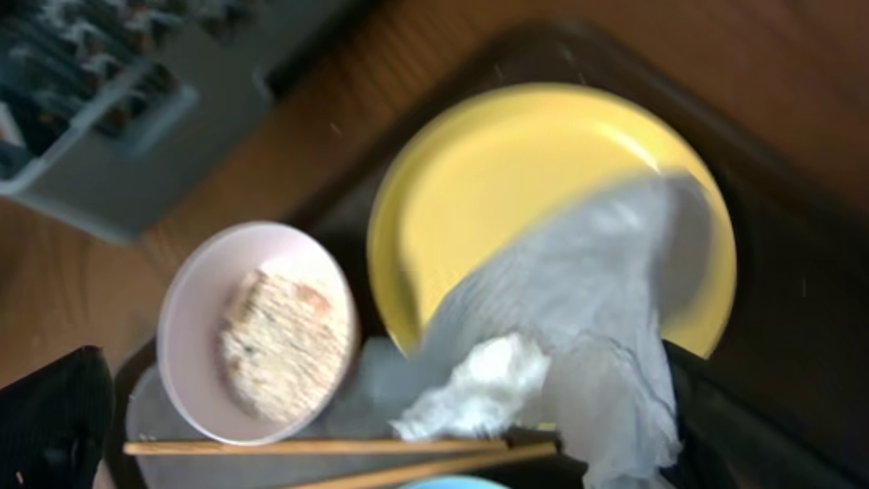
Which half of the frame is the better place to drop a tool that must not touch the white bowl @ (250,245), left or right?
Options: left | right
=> right
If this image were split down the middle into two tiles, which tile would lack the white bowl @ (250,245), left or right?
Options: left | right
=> right
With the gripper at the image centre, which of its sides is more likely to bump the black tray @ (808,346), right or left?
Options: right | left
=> right
